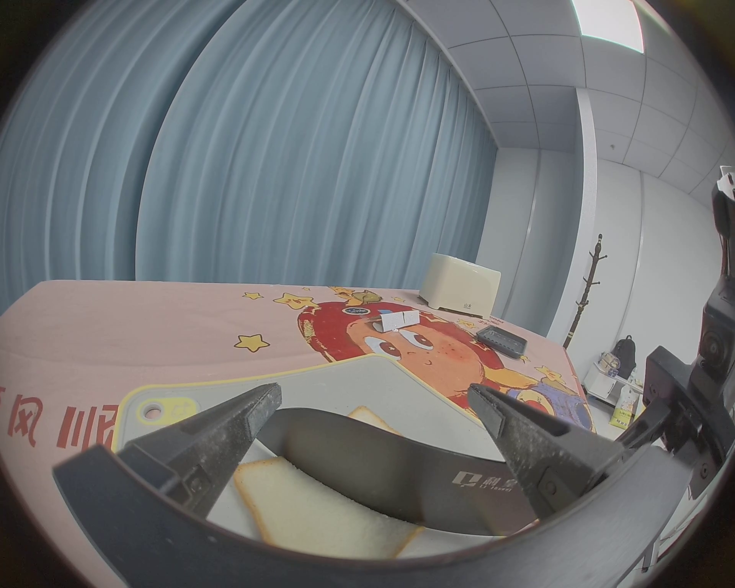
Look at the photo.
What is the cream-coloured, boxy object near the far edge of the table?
It is a toaster.

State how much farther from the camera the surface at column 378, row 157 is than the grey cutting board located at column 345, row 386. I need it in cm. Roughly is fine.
Around 88 centimetres deeper.

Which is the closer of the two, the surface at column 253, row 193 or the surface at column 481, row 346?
The surface at column 481, row 346, by the look of it.

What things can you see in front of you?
Knife, bread, cutting board, toaster, table, curtain, coat stand

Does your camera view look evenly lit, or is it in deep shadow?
The room is fairly evenly lit, though the corners of the fisheye image go dark.

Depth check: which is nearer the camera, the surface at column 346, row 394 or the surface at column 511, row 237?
The surface at column 346, row 394 is in front.

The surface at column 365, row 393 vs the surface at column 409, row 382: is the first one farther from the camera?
No.

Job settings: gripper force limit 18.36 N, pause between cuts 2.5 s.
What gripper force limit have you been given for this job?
My gripper force limit is 18.36 N.

